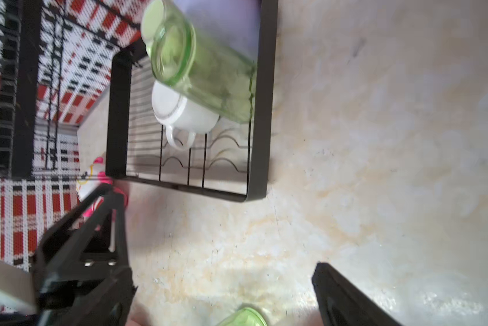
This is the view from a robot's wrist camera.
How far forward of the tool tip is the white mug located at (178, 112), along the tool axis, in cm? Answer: roughly 22.5 cm
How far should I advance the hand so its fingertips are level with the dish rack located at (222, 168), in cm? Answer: roughly 24.7 cm
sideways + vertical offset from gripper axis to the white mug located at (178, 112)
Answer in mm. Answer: left by 66 mm, then up by 32 mm
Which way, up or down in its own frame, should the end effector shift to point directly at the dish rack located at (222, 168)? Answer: down
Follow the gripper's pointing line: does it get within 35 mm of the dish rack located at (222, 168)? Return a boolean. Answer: false
